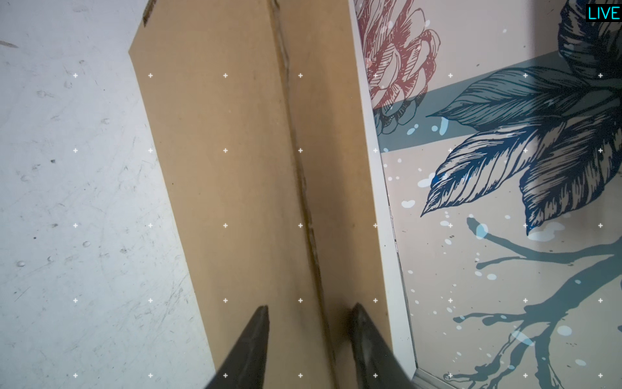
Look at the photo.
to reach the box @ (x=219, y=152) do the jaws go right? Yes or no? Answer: no
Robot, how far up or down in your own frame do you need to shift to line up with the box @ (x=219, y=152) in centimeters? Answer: 5.4 up
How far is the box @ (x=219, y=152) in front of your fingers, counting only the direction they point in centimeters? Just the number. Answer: 4.7
